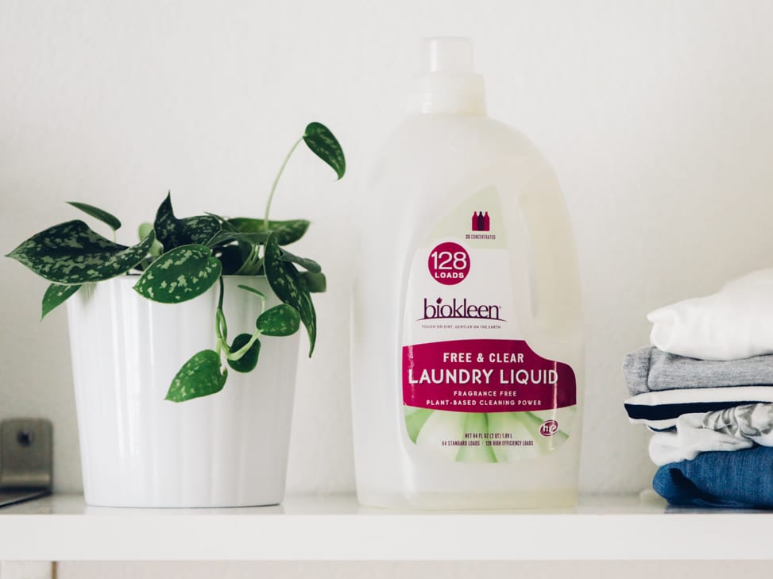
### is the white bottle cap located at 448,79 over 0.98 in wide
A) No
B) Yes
B

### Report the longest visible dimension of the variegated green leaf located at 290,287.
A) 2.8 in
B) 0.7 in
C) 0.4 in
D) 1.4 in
A

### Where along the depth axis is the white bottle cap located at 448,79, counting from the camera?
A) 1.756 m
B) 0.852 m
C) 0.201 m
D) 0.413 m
B

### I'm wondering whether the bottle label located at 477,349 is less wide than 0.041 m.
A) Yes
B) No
B

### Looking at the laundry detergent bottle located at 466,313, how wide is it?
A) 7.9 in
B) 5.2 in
B

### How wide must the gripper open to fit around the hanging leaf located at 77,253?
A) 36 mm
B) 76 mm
A

